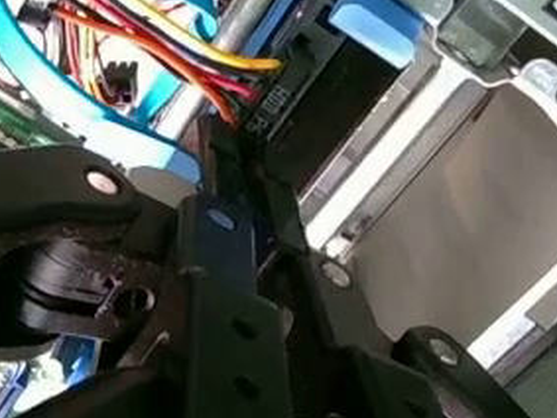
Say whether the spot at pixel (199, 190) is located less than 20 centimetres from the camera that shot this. Yes.
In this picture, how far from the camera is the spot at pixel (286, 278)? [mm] It's roughly 129 millimetres from the lens.
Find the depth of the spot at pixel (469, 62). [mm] Looks like 154 millimetres.
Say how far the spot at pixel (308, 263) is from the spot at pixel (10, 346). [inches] Approximately 1.9 inches.
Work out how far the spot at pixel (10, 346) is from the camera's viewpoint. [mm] I'd say 107 millimetres.
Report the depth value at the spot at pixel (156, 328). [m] It's roughly 0.100 metres from the lens.
